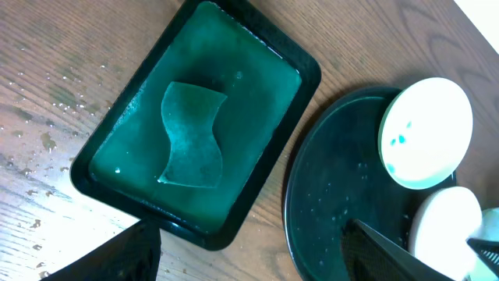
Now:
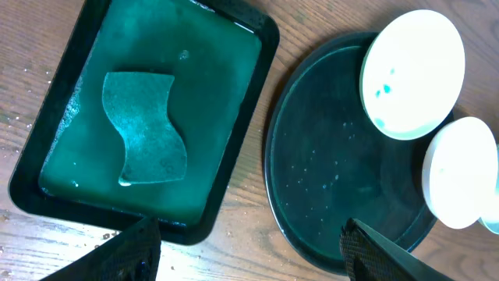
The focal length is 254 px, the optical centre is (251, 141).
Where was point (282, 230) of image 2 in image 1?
[291, 253]
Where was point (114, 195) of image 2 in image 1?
[149, 191]
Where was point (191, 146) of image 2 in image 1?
[225, 159]
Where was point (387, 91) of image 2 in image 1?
[401, 141]
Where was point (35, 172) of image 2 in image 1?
[89, 157]
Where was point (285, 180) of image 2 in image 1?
[301, 206]
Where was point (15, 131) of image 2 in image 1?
[79, 117]
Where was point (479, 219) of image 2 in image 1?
[468, 276]
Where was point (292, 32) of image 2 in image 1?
[328, 75]
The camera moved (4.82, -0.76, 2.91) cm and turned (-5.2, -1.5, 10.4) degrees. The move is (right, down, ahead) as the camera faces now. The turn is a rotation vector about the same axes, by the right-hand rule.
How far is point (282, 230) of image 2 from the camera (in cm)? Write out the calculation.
Same point in image 1: (291, 253)
Lens distortion: small
With the camera's turn undone = (291, 253) rotated by (5.2, 1.5, -10.4) degrees = (313, 218)
Disparity in x = 313 - 282 = 31 px
Pixels from centre = 313 - 251 = 62 px
Depth = (focal length · move right - pixels from centre · move ahead) / disparity = (254 · 4.82 - 62 · 2.91) / 31 = (1224.28 - 180.42) / 31 = 1043.86 / 31 = 33.7 cm
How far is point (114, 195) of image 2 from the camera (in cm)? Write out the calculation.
Same point in image 1: (149, 191)
Lens distortion: small
With the camera's turn undone = (149, 191) rotated by (5.2, 1.5, -10.4) degrees = (167, 184)
Disparity in x = 167 - 114 = 53 px
Pixels from centre = 167 - 251 = -84 px
Depth = (focal length · move right - pixels from centre · move ahead) / disparity = (254 · 4.82 - (-84) · 2.91) / 53 = (1224.28 - (-244.44)) / 53 = 1468.72 / 53 = 27.7 cm
